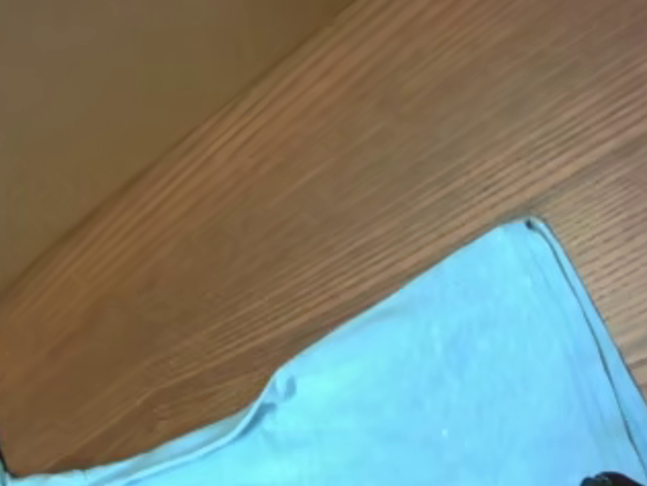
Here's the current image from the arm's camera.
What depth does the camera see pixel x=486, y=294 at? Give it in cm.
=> Approximately 36.1 centimeters
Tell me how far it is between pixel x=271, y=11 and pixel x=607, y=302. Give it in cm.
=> Approximately 24.7 centimeters
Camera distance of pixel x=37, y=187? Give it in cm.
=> Approximately 44.8 centimeters
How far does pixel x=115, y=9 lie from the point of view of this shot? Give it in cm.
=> Approximately 34.6 centimeters
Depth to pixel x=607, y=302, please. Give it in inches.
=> Approximately 13.2 inches
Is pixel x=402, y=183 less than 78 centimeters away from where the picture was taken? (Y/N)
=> Y
